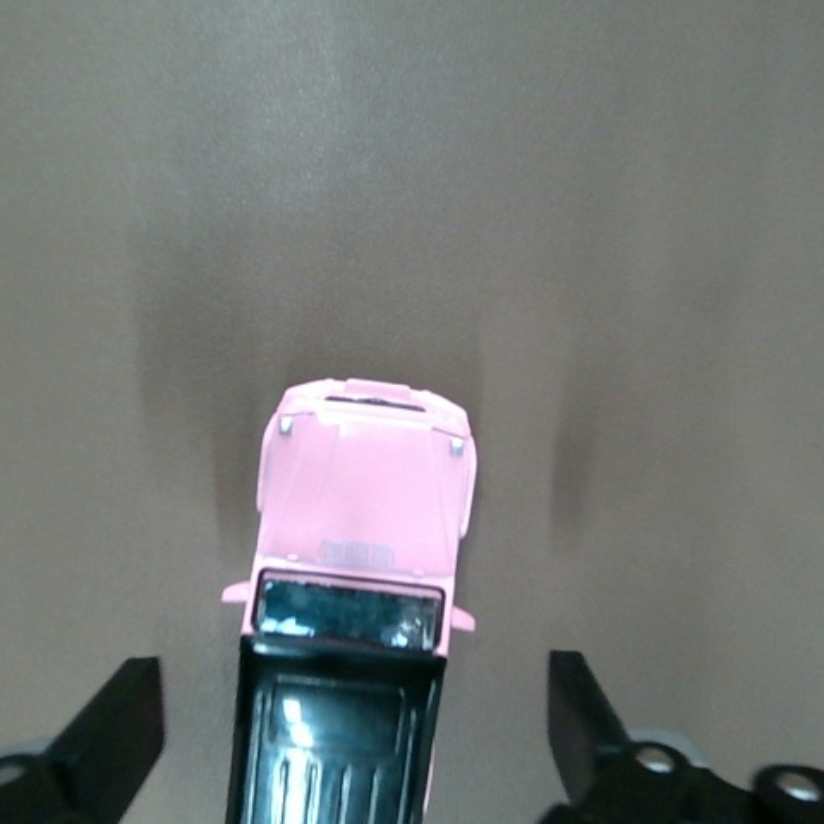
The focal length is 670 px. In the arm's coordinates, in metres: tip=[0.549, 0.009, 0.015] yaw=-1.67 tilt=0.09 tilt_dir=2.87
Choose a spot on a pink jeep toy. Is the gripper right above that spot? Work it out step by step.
Pink jeep toy: at (356, 584)
Spot straight below the gripper: (358, 670)
Error right in the image ≈ 0.002 m
Error up in the image ≈ 0.029 m
Image right, in the arm's axes = (cos(yaw), sin(yaw)) = (cos(-1.67), sin(-1.67)) = (-0.099, -0.995)
Image up, in the arm's axes = (-sin(yaw), cos(yaw)) = (0.995, -0.099)
Move = error right · image right + error up · image up = 0.002 · (-0.099, -0.995) + 0.029 · (0.995, -0.099) = (0.029, -0.005) m
Goal = tip + move = (0.549, 0.009) + (0.029, -0.005) = (0.578, 0.004) m
Length of the move = √(0.029² + (-0.005)²) = 0.029 m
Lined up (within 0.02 m)? 0.029 ≥ 0.02, so no
